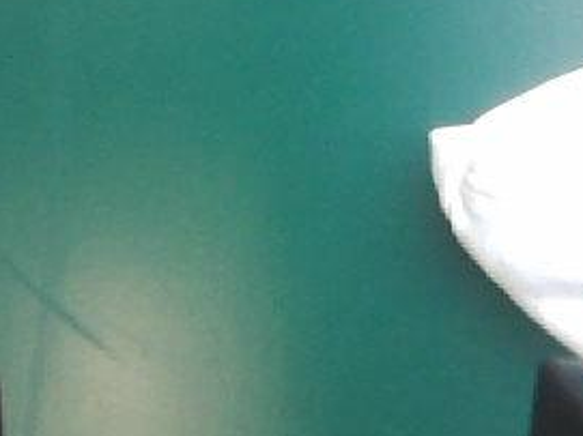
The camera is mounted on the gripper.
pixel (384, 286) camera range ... 12 inches
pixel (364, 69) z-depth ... 12 inches
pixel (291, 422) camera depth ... 12 inches
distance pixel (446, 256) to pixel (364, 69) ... 2 inches
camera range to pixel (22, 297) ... 13 inches
